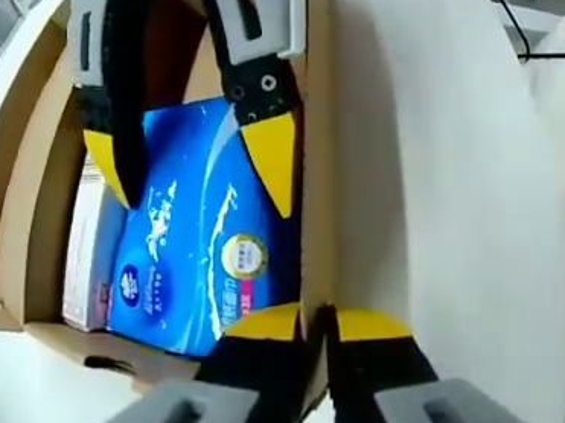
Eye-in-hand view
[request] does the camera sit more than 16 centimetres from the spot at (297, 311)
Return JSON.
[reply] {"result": false}
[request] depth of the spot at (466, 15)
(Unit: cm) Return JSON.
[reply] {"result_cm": 20.1}
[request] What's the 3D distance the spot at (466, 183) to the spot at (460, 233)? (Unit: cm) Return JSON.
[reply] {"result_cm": 3.2}
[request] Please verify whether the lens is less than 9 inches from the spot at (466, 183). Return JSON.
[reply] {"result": true}
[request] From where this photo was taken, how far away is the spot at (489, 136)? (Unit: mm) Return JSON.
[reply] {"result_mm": 175}
